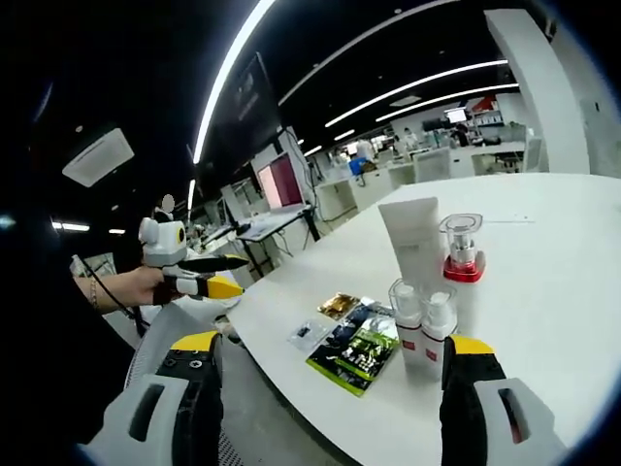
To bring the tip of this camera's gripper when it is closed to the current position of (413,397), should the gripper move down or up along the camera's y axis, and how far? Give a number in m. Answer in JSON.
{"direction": "down", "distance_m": 0.116}

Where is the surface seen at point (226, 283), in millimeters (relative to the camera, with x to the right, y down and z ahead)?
(-124, 54, 237)

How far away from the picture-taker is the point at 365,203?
121.92 inches

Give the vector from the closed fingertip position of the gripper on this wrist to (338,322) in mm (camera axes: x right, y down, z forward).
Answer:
(15, 85, 208)

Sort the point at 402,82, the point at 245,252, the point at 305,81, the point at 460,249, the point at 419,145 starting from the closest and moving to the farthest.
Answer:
the point at 460,249, the point at 245,252, the point at 305,81, the point at 402,82, the point at 419,145

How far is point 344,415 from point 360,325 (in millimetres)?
151

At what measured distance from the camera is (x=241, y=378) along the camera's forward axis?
0.882 ft

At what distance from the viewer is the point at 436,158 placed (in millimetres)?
1628

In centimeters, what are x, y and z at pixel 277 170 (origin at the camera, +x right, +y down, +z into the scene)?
(-20.1, -31.8, 85.4)

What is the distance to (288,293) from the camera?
0.505 metres

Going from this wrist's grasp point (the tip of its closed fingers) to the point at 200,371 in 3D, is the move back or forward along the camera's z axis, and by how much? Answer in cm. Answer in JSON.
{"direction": "back", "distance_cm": 6.5}

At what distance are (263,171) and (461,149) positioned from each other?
2.687m

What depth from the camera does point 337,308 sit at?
0.379 m

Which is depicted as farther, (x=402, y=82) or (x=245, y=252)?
(x=402, y=82)

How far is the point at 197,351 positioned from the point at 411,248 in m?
0.191

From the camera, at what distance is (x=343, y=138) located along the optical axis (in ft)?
16.767

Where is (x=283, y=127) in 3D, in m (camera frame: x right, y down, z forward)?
(-0.131, -0.380, 0.595)

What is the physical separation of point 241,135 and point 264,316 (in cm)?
80.4

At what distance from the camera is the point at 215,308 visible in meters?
0.512

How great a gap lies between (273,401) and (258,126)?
2.743 ft

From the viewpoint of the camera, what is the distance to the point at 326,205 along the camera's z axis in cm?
402.4

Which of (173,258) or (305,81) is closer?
(173,258)

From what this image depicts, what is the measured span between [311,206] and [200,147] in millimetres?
3484

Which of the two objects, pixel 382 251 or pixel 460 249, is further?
pixel 382 251

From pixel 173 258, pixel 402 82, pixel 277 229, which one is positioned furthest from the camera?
pixel 402 82

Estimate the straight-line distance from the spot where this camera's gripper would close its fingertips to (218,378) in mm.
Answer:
83

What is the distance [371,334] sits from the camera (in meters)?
0.277
